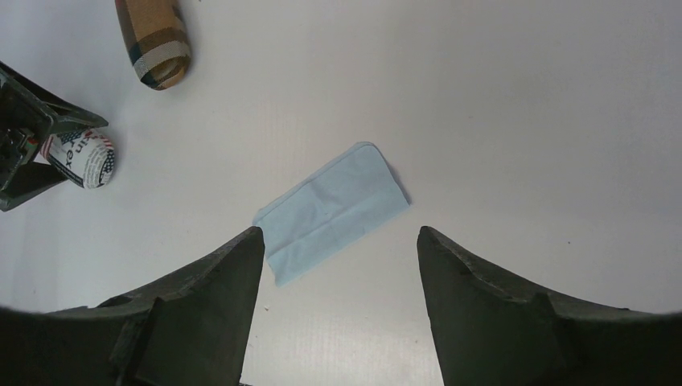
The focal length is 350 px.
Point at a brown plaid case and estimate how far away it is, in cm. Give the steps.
Pixel: (149, 18)
Edges: (126, 48), (185, 34)
Apparent span = √((185 − 126)² + (48 − 34)²) = 61 px
True span ≈ 6.3 cm
Depth = focal length × true span / apparent span = 350 × 6.3 / 61 = 36.1 cm
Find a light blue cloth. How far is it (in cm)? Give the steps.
Pixel: (349, 197)
Edges: (304, 180), (345, 246)
Apparent span = √((345 − 304)² + (246 − 180)²) = 78 px
True span ≈ 6.7 cm
Depth = focal length × true span / apparent span = 350 × 6.7 / 78 = 30.1 cm
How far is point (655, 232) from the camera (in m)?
0.208
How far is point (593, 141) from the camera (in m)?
0.224
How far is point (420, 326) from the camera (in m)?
0.256
